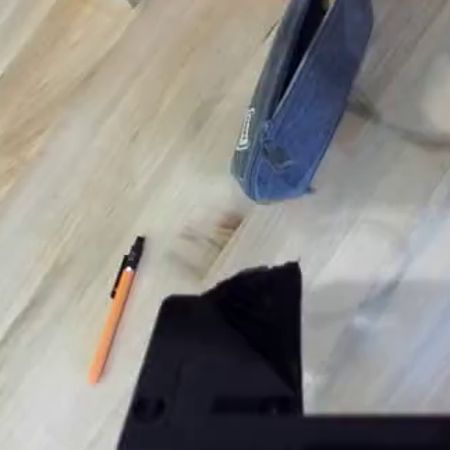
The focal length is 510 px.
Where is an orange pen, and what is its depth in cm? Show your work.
Location: (121, 287)
Edge pixels: (90, 382), (138, 238)
Size in the image = √((138 - 90)² + (382 - 238)²) = 152 px
Physical size ≈ 14.3 cm
Depth = focal length × physical size / size in the image = 510 × 14.3 / 152 = 48.0 cm
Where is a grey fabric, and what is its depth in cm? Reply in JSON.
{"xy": [298, 105], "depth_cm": 40.9}
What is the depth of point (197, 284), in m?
0.485
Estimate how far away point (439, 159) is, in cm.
47.5
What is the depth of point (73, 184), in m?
0.517
